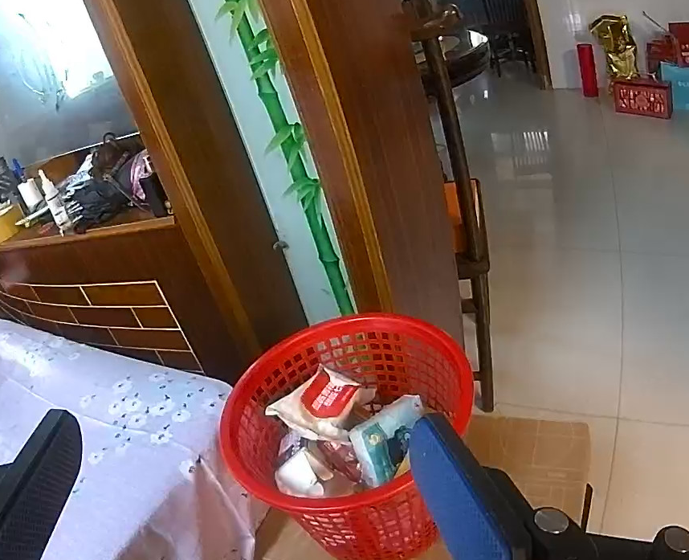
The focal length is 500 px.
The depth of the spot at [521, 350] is 1.485m.
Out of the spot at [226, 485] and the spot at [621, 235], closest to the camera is the spot at [226, 485].
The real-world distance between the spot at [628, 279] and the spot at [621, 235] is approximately 0.299m.
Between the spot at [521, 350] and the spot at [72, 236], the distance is 1.297m.
